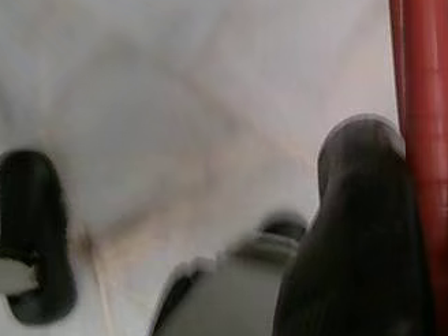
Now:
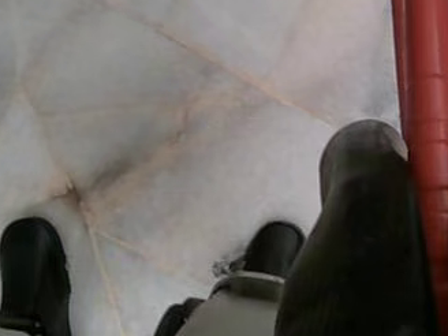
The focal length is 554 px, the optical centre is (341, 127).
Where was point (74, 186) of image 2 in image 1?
[86, 231]
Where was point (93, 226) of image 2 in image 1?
[103, 273]
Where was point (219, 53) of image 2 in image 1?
[245, 110]
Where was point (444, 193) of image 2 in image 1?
on the gripper
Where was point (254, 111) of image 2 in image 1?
[277, 171]
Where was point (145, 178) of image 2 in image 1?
[160, 232]
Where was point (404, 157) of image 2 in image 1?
on the gripper
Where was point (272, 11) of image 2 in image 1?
[303, 70]
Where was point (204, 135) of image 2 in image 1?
[223, 193]
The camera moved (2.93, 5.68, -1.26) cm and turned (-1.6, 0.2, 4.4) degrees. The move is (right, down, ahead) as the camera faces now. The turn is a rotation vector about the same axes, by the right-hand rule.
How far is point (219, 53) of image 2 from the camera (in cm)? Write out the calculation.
Same point in image 1: (245, 110)
Lens distortion: small
Without the rotation = (245, 110) rotated by (1.6, -0.2, -4.4) degrees = (241, 102)
Shift in y = 102 - 53 = 49 px
Pixels from centre = 102 - 127 = -25 px
Depth = (focal length * move down - pixels from centre * move ahead) / shift = (554 * 5.68 - (-25) * (-1.26)) / 49 = (3146.72 - 31.5) / 49 = 3115.22 / 49 = 63.6 cm
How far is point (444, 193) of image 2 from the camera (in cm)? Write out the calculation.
Same point in image 1: it moves with the camera, so can't triangulate
Estimated depth ~ 7.5 cm
